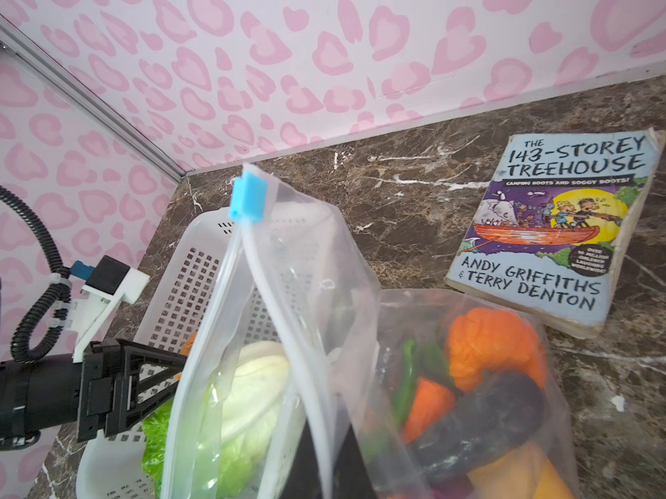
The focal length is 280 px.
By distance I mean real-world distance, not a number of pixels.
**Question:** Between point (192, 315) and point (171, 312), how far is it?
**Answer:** 0.035 m or so.

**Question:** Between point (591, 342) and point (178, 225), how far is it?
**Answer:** 0.731 m or so.

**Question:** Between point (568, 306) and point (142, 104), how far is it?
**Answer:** 0.791 m or so.

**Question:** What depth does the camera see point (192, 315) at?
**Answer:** Point (192, 315) sits about 0.438 m away.

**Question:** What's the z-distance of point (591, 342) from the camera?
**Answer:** It's about 0.256 m away.

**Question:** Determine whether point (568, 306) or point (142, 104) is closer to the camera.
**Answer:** Should be point (568, 306).

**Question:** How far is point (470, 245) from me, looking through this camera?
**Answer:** It's about 0.318 m away.

